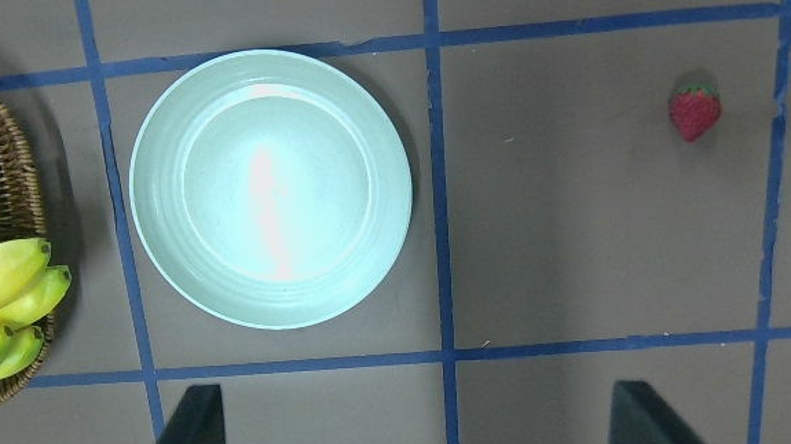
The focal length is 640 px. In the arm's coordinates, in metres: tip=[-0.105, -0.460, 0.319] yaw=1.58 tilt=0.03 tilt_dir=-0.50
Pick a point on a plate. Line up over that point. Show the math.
Plate: at (271, 173)
Spot straight below the gripper: (402, 196)
Offset right in the image ≈ -0.094 m
Offset up in the image ≈ 0.016 m
Image right, in the arm's axes = (cos(yaw), sin(yaw)) = (cos(1.58), sin(1.58)) = (-0.009, 1.000)
Image up, in the arm's axes = (-sin(yaw), cos(yaw)) = (-1.000, -0.009)
Move = offset right · image right + offset up · image up = -0.094 · (-0.009, 1.000) + 0.016 · (-1.000, -0.009) = (-0.015, -0.094) m
New position = tip + move = (-0.105, -0.460) + (-0.015, -0.094) = (-0.120, -0.554) m
Distance to move = √((-0.015)² + (-0.094)²) = 0.095 m
Lined up before moving (within 0.02 m)? 0.095 ≥ 0.02, so no
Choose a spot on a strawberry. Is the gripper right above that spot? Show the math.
Strawberry: at (694, 107)
Spot straight below the gripper: (402, 196)
Offset right in the image ≈ 0.191 m
Offset up in the image ≈ 0.057 m
Image right, in the arm's axes = (cos(yaw), sin(yaw)) = (cos(1.58), sin(1.58)) = (-0.009, 1.000)
Image up, in the arm's axes = (-sin(yaw), cos(yaw)) = (-1.000, -0.009)
Move = offset right · image right + offset up · image up = 0.191 · (-0.009, 1.000) + 0.057 · (-1.000, -0.009) = (-0.059, 0.190) m
New position = tip + move = (-0.105, -0.460) + (-0.059, 0.190) = (-0.164, -0.270) m
Distance to move = √((-0.059)² + 0.190²) = 0.199 m
Lined up (within 0.02 m)? 0.199 ≥ 0.02, so no
